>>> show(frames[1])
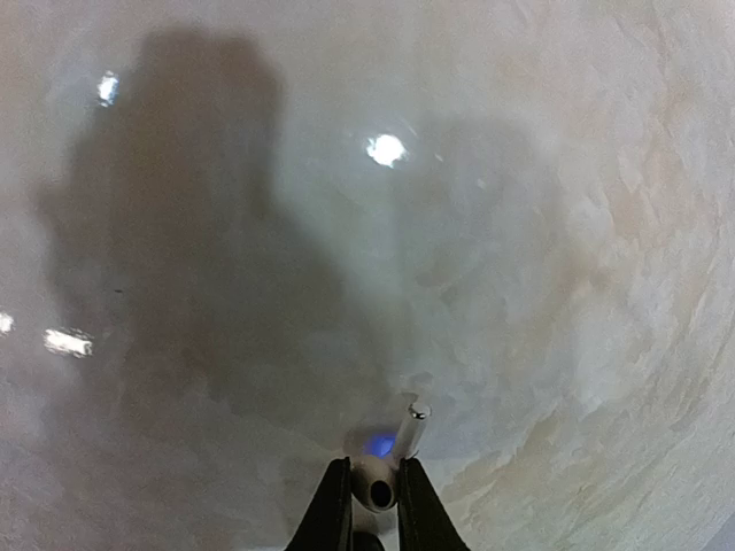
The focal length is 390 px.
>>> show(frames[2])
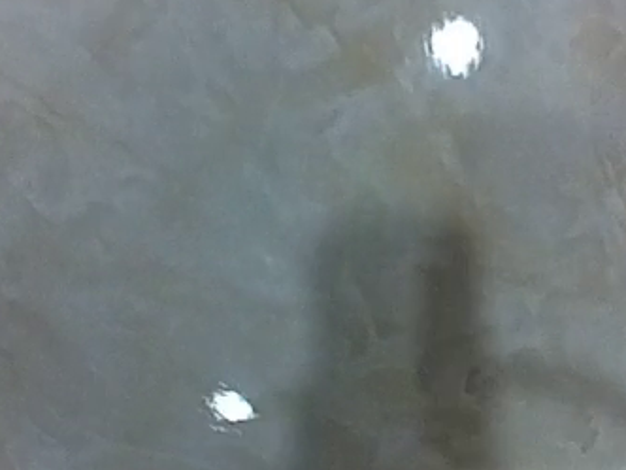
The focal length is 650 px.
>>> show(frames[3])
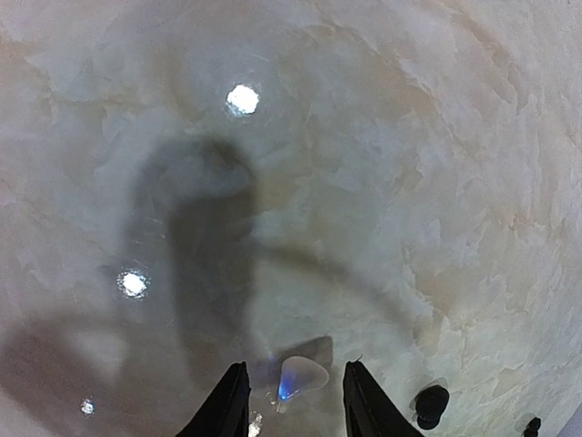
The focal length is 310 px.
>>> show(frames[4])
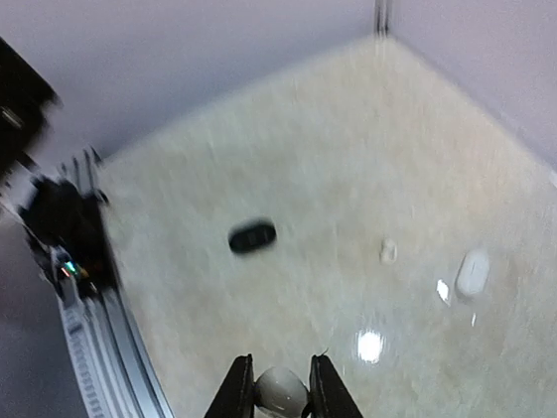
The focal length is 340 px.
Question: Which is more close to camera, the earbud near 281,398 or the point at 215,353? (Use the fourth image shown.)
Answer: the earbud near 281,398

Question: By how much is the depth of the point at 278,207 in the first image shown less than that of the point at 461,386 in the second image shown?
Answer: 6.3 centimeters

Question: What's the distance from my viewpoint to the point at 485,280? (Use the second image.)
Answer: 13.7 centimeters

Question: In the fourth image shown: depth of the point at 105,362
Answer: 40.5 centimeters

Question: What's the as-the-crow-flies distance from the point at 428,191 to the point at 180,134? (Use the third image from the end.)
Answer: 5.8 centimeters

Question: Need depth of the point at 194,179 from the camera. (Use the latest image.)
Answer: 54.6 centimeters

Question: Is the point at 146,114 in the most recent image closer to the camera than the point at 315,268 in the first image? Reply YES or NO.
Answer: NO

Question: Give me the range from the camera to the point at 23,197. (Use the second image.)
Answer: 15.5 centimeters

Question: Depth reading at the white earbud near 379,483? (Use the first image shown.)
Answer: 8.1 centimeters

